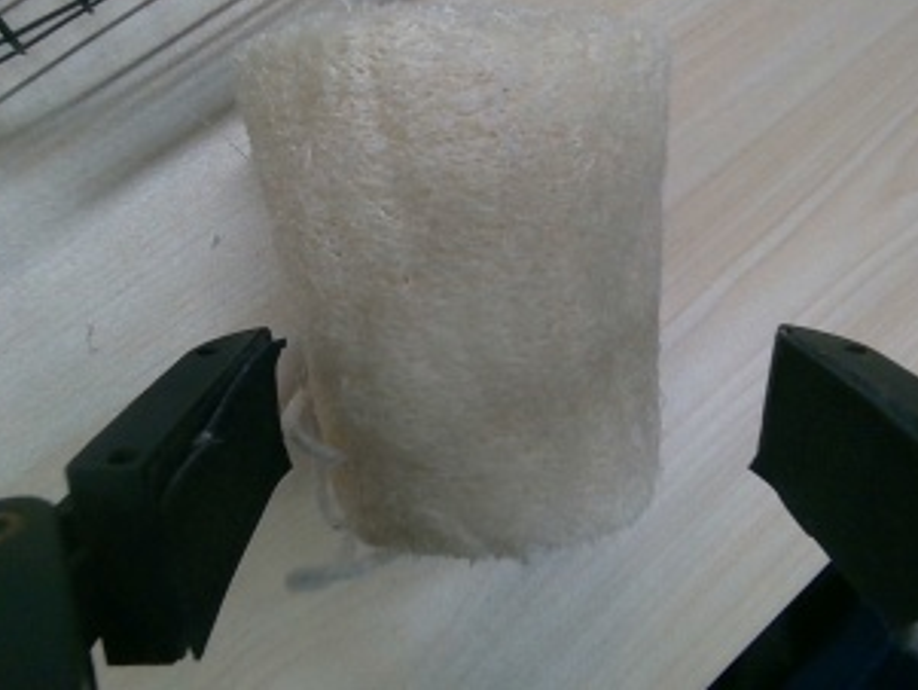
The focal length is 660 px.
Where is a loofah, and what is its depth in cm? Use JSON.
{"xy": [459, 264], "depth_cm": 8.2}
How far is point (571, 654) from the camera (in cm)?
16.1
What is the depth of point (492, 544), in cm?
9.1
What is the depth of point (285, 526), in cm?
13.9
